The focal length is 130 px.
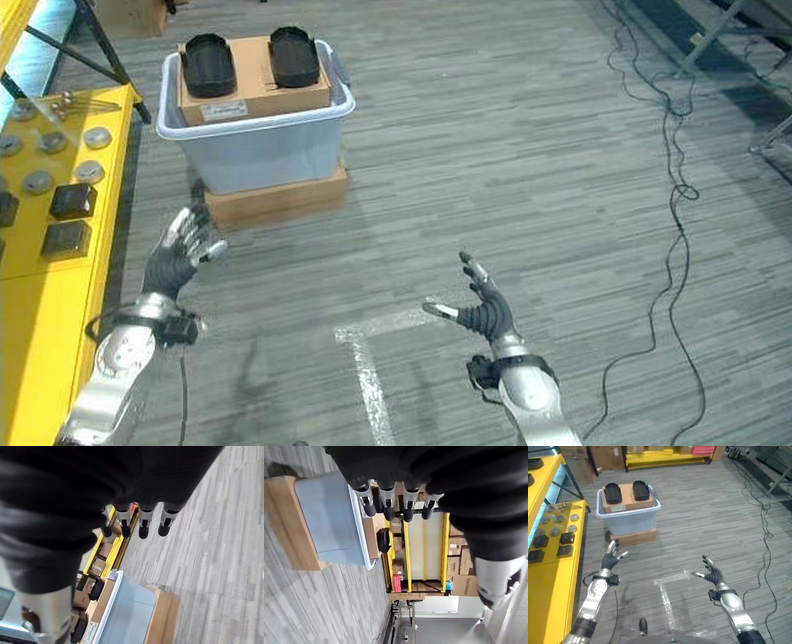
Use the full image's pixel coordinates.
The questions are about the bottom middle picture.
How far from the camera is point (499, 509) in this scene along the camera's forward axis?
0.305 ft

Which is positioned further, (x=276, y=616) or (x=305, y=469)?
(x=305, y=469)

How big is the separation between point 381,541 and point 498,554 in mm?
566

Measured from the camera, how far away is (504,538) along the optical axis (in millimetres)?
112

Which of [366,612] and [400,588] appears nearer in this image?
[366,612]

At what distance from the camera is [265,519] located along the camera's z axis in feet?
1.781

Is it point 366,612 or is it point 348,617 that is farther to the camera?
point 366,612

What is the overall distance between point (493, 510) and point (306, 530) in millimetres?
703

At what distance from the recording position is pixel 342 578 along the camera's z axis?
3.630ft

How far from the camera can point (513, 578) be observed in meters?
0.151

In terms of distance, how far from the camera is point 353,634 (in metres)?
1.274

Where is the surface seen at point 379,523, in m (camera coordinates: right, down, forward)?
(-0.103, -0.155, 0.689)

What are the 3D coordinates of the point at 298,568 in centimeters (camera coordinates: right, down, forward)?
(-53.1, 8.2, 68.6)

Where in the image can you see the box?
[330,520]

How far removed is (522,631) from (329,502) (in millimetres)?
3554

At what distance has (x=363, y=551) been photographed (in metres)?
0.608

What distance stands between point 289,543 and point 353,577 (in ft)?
2.406

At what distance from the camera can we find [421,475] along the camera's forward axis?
0.352 feet
